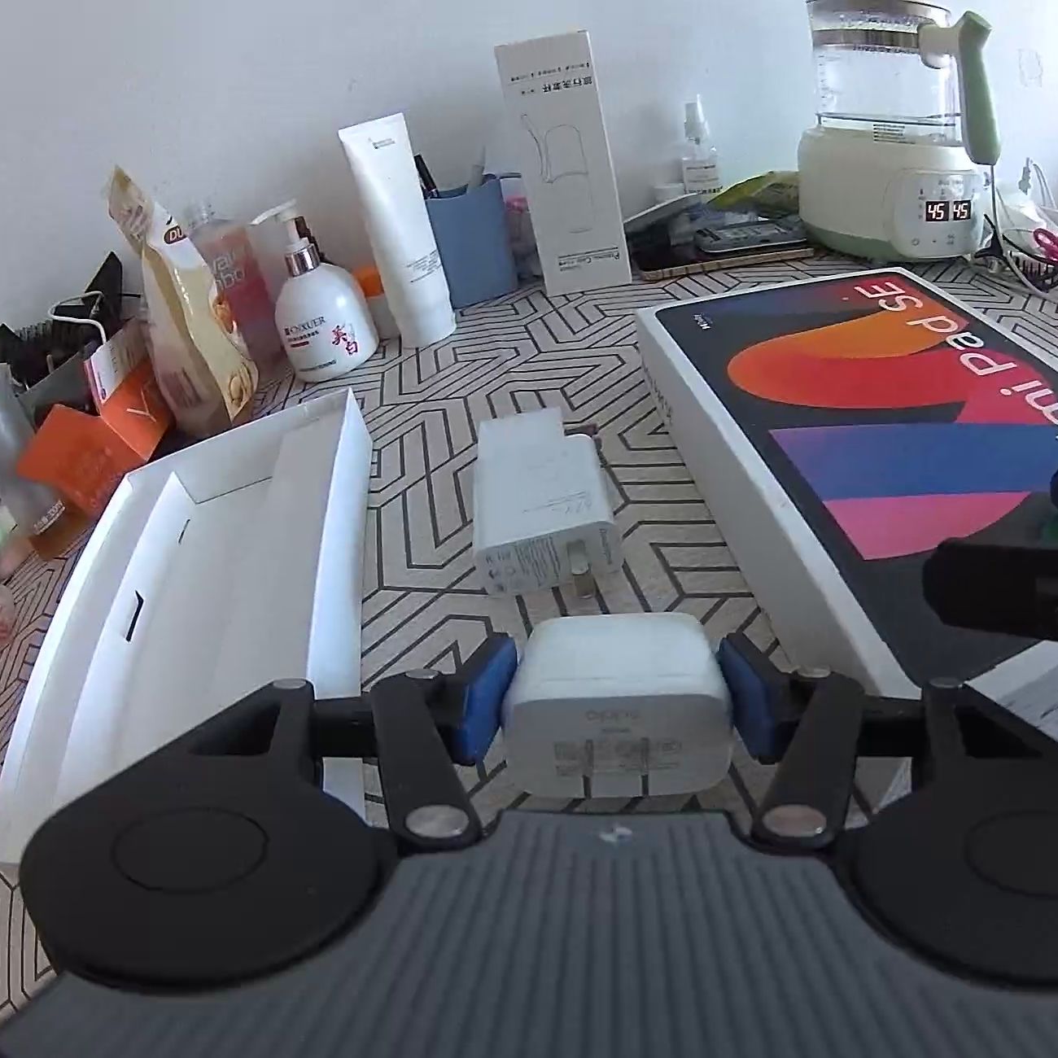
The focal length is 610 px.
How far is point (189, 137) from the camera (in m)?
0.38
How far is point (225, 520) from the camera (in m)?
0.30
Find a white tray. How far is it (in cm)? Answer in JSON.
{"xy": [214, 582], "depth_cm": 25.7}
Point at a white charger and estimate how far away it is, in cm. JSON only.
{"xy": [616, 703], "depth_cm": 11.9}
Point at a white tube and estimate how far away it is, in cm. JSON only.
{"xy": [377, 148], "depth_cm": 35.5}
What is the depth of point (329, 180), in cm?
45.1
